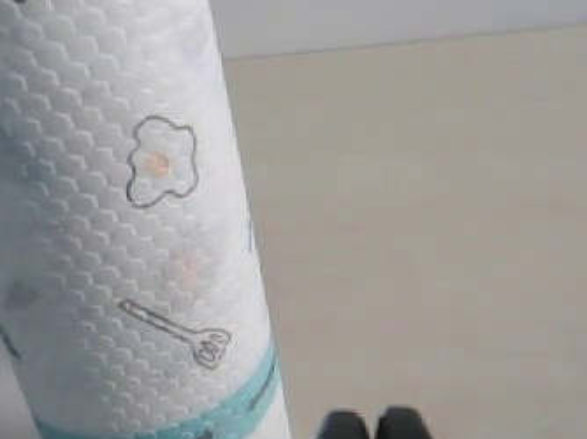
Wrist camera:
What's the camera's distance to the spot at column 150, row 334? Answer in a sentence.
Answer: From where the picture was taken, the spot at column 150, row 334 is about 24 cm away.
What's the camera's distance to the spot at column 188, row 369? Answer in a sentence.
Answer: From where the picture was taken, the spot at column 188, row 369 is about 25 cm away.
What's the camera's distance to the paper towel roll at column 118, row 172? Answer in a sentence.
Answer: From where the picture was taken, the paper towel roll at column 118, row 172 is about 22 cm away.
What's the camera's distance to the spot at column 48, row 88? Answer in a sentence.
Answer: From where the picture was taken, the spot at column 48, row 88 is about 20 cm away.
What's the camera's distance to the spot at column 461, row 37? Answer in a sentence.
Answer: From where the picture was taken, the spot at column 461, row 37 is about 64 cm away.
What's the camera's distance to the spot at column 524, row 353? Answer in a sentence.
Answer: From where the picture was taken, the spot at column 524, row 353 is about 36 cm away.
